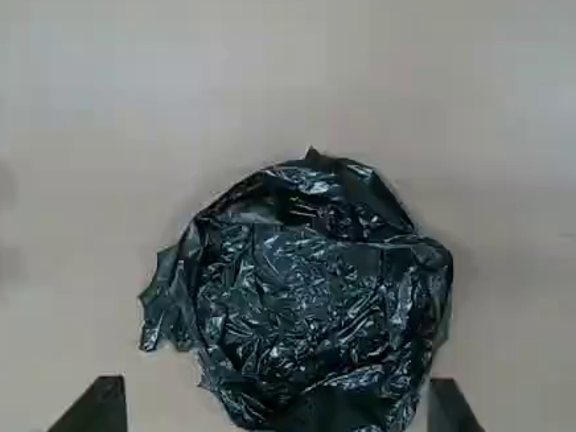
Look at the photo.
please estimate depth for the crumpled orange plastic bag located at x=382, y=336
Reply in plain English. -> I can't find the crumpled orange plastic bag in this picture.
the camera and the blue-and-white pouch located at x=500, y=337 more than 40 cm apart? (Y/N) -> I can't answer that: there isn't a blue-and-white pouch in the photo.
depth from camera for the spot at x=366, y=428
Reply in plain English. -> 61 cm from the camera.
